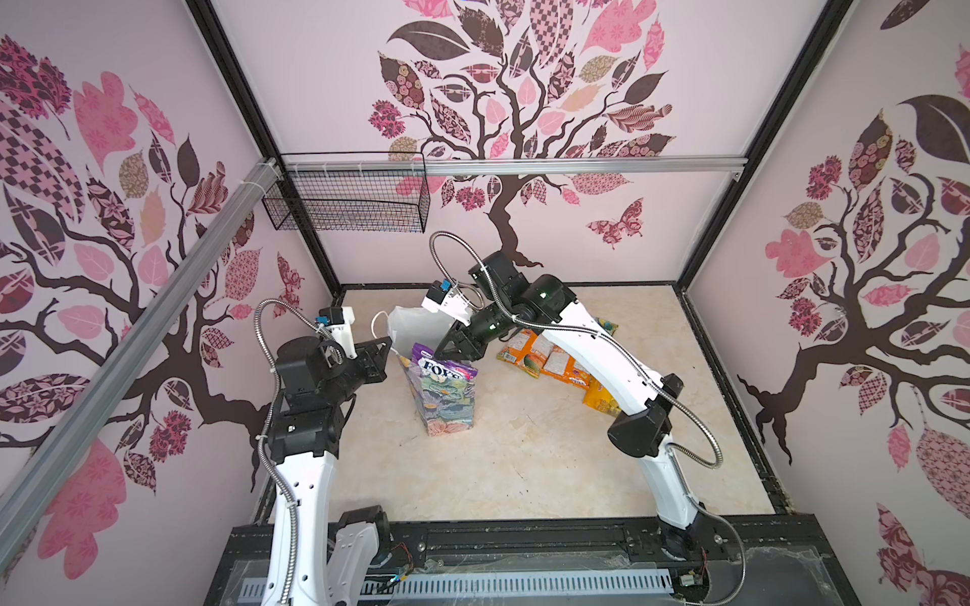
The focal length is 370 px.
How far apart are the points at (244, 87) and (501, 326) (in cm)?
74.9
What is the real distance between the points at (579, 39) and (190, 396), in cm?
102.7
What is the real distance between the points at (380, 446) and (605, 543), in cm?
54.8
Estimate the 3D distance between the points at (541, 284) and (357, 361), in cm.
33.1
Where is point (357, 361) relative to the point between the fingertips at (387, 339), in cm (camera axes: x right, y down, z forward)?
-2.1, 3.2, -10.1
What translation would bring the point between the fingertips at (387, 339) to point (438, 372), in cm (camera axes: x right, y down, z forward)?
10.0, 6.3, -0.5
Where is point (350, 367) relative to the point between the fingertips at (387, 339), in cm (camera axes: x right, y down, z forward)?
-2.6, 3.9, -11.6
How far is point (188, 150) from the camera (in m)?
0.672
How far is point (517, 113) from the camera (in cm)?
86.5
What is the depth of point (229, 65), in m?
0.735
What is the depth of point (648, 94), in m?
0.833
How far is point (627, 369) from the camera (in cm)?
52.2
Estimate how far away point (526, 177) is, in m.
0.993
